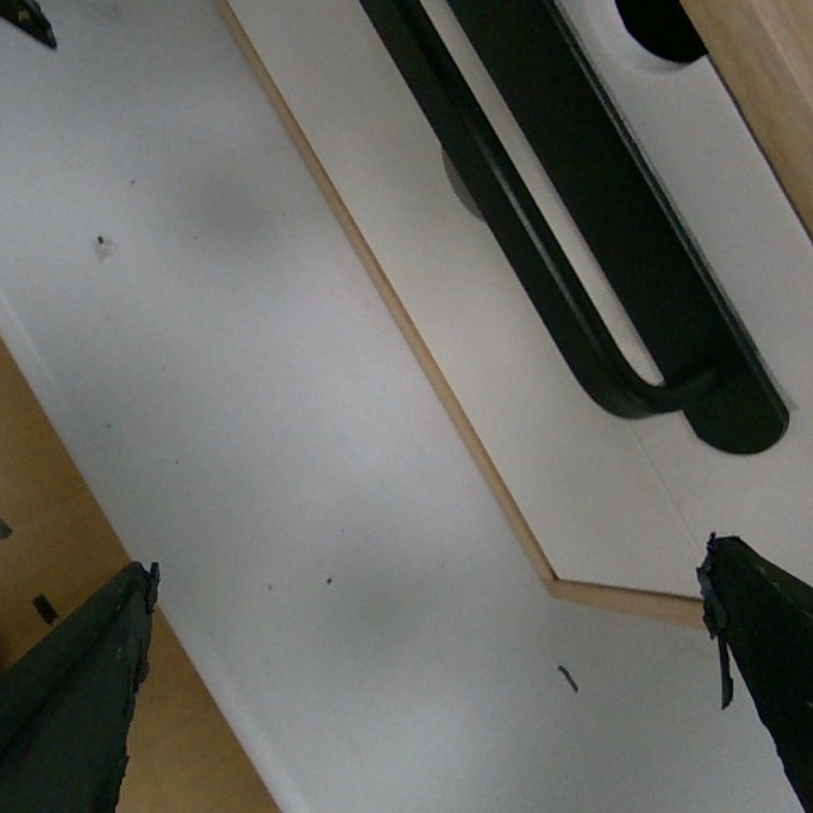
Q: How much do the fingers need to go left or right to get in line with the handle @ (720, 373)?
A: Right 8.2 cm
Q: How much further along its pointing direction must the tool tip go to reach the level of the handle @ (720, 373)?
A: 7.0 cm
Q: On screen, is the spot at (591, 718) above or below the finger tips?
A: Below
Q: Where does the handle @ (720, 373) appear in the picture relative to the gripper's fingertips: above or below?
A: Above
